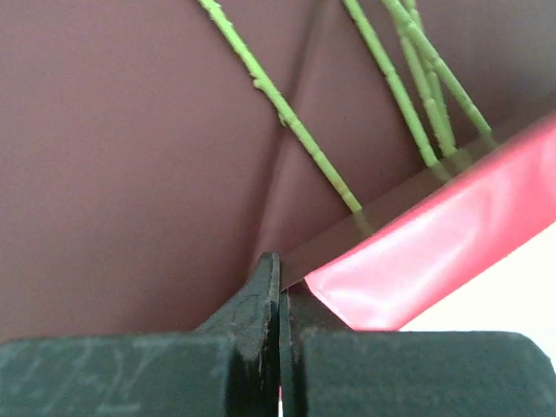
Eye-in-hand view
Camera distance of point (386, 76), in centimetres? 20.4 centimetres.
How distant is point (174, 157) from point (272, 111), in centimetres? 4.9 centimetres.
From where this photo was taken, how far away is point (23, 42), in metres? 0.159 metres.
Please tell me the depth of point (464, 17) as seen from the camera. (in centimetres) 21.9 centimetres.
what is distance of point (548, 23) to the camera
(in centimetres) 23.6 centimetres.
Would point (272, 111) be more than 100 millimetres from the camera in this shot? Yes.
